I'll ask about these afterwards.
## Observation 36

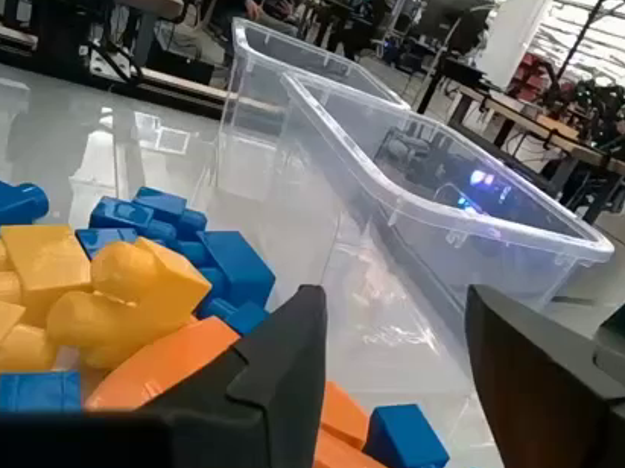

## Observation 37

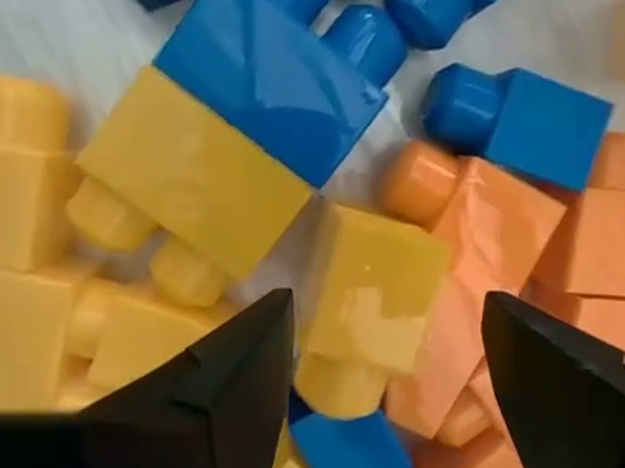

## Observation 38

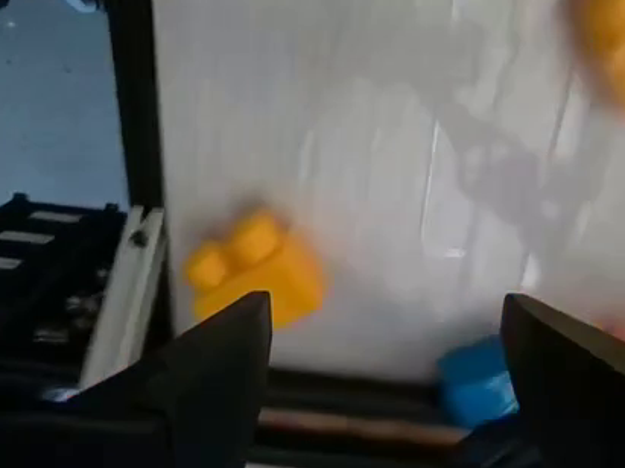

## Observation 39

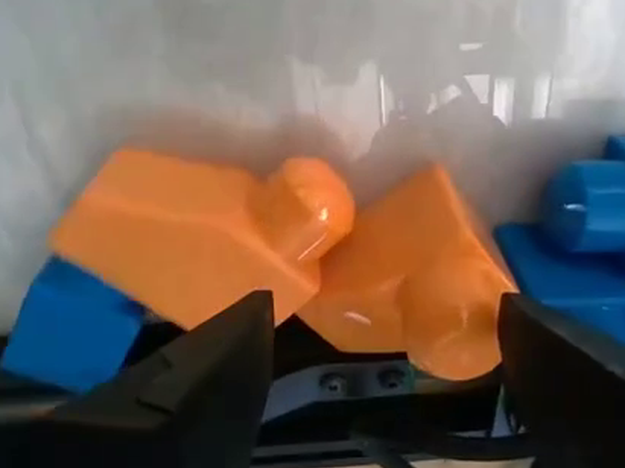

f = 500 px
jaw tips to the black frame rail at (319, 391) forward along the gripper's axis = 43 millimetres
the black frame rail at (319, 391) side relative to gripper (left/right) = Left
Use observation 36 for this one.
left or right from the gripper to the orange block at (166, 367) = Left
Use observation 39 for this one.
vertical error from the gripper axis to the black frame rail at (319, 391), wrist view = 56 millimetres down
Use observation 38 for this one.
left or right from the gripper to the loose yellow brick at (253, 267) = Left
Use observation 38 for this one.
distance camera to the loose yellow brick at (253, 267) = 257 millimetres
